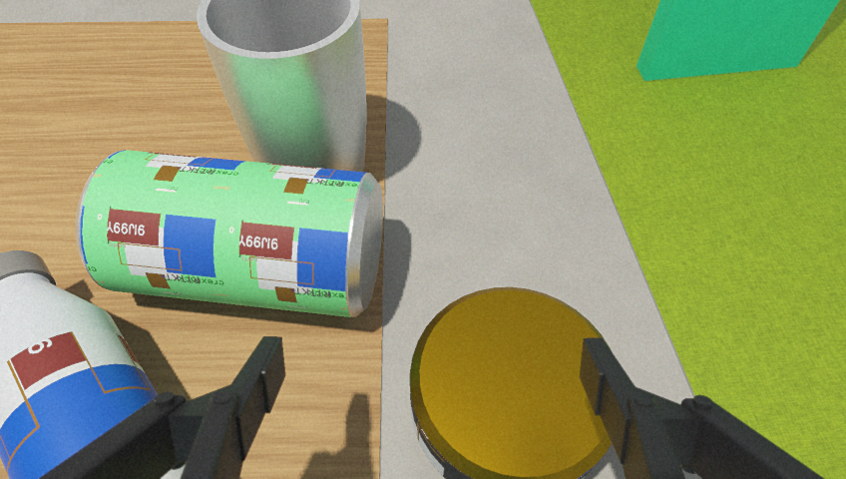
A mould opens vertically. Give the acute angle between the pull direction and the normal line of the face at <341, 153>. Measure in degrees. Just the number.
86
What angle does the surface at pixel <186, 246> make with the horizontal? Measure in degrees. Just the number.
49
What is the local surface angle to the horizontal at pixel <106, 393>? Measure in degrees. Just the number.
36
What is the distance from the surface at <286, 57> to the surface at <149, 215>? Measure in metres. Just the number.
0.086
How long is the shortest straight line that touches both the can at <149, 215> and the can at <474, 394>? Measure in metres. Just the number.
0.029
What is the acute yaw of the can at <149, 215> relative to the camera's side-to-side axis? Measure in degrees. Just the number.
7
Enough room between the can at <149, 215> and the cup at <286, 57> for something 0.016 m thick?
No
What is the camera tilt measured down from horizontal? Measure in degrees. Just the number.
55
